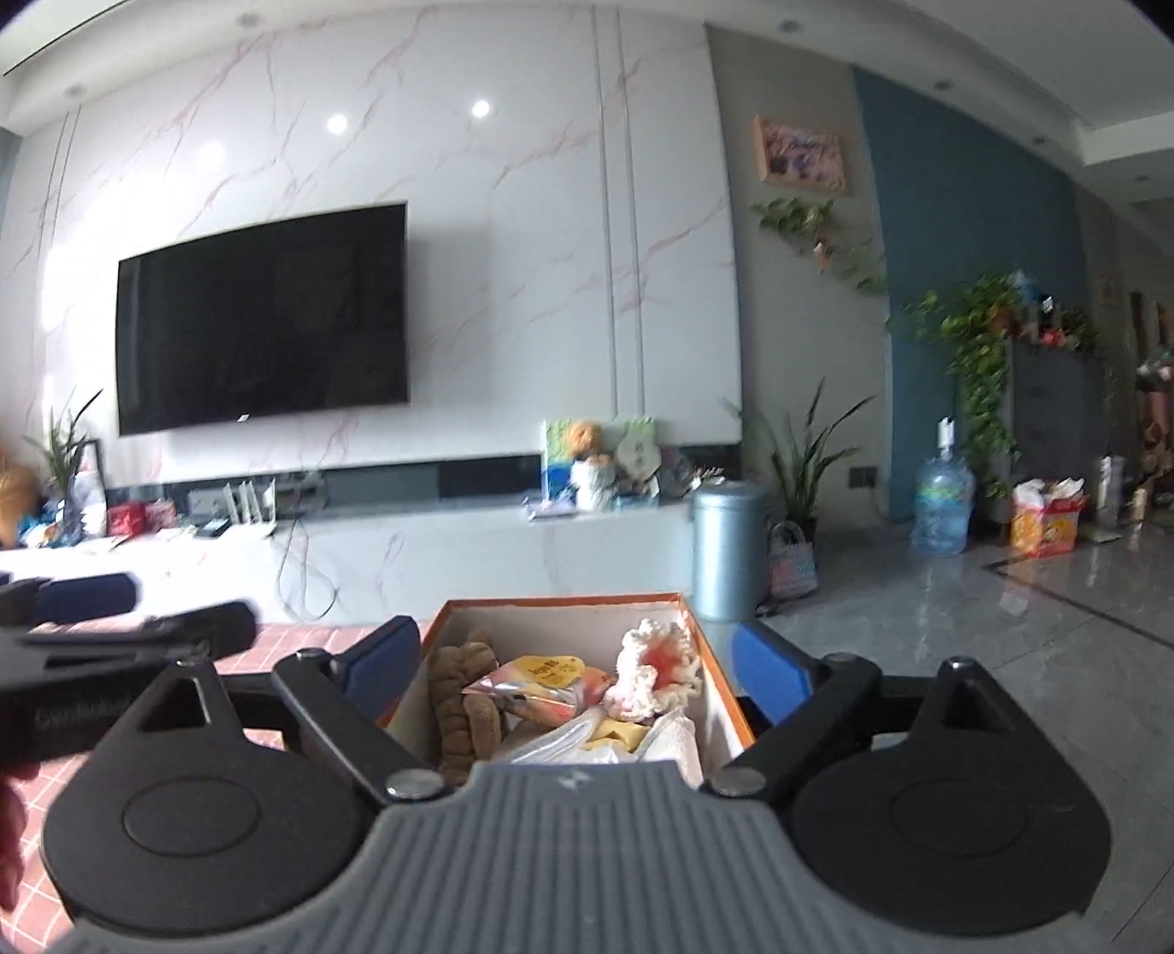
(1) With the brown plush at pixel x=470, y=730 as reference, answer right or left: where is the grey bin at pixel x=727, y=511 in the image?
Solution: right
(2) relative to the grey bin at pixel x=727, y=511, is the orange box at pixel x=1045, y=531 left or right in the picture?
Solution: right
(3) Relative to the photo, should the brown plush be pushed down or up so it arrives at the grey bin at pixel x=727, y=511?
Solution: up
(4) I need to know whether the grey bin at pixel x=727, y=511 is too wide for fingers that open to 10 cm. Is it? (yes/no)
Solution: Yes.
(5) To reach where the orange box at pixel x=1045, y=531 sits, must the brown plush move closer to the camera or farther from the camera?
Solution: farther
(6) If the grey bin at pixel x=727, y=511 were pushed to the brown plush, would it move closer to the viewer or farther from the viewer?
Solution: closer
